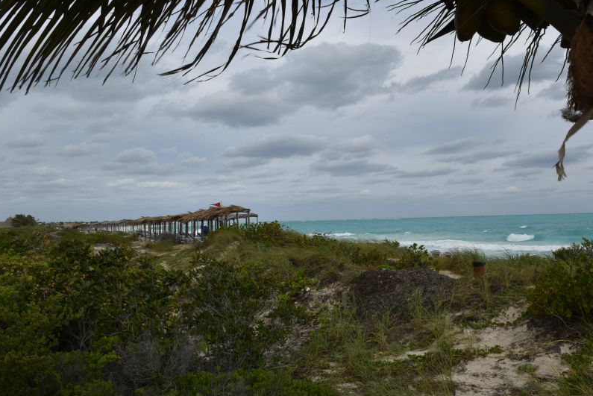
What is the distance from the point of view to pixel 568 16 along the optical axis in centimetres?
212

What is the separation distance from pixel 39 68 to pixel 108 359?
8.01 ft

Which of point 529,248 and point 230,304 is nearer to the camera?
point 230,304

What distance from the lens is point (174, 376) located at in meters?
3.91

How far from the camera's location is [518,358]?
4910 mm

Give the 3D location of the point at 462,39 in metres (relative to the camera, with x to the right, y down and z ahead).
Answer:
(0.90, -0.87, 2.60)

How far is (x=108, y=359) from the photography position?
376 cm

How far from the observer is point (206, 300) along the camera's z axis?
16.4ft

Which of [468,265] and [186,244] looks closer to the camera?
[468,265]

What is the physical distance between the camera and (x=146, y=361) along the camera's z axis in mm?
3933

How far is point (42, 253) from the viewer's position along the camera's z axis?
38.6 ft

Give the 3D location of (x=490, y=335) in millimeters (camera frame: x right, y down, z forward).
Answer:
(2312, 1634, 5773)

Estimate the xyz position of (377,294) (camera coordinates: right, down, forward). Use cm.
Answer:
(125, 149, 757)

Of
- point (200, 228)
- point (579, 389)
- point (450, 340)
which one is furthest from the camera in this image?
point (200, 228)

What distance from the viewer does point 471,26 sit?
8.27ft

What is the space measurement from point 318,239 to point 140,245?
1127cm

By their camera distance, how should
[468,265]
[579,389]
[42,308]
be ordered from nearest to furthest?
[579,389]
[42,308]
[468,265]

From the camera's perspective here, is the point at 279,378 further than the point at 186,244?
No

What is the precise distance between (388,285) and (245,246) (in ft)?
19.9

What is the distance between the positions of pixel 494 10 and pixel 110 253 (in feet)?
14.5

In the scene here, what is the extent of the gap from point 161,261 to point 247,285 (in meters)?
10.4

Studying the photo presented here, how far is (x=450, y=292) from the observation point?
7.18 meters

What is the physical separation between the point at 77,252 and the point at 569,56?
4.87 m
